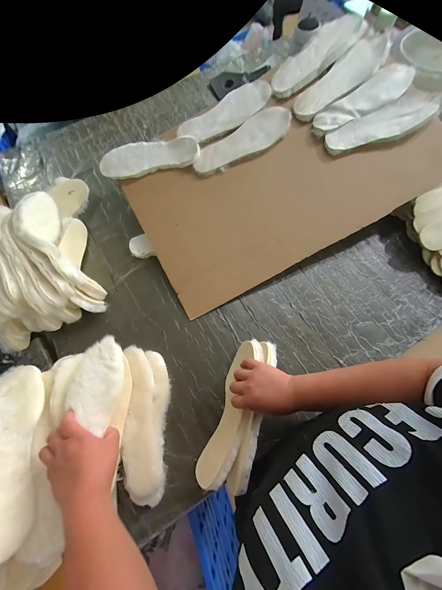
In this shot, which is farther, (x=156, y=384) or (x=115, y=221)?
(x=115, y=221)

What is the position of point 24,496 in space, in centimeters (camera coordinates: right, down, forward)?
(-30.2, 30.9, 34.6)

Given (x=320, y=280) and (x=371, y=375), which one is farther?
(x=320, y=280)

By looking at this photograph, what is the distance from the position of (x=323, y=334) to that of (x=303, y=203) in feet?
1.064

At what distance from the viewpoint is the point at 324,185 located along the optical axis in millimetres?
572

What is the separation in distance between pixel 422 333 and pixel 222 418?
0.494m

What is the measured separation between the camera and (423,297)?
0.552 meters

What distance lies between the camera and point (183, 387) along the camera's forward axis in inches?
20.07

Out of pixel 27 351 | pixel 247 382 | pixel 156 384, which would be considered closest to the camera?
pixel 247 382

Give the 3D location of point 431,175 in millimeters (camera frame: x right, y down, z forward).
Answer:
(466, -264, 498)

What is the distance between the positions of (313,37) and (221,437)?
0.958 metres

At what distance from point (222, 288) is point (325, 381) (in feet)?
1.056

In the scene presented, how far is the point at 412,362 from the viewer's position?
0.318m

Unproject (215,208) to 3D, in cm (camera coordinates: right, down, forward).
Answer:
(-1.5, -22.3, 57.8)

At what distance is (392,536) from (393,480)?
40 mm

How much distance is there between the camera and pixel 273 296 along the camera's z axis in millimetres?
580

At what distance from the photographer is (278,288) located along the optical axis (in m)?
0.586

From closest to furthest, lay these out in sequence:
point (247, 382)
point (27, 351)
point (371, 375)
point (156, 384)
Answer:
point (371, 375)
point (247, 382)
point (156, 384)
point (27, 351)

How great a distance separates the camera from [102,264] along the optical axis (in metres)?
0.631

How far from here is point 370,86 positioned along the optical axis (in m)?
0.540

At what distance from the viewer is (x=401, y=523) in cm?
16.1

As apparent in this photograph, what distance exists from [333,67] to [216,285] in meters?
0.611

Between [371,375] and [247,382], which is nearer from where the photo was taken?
[371,375]
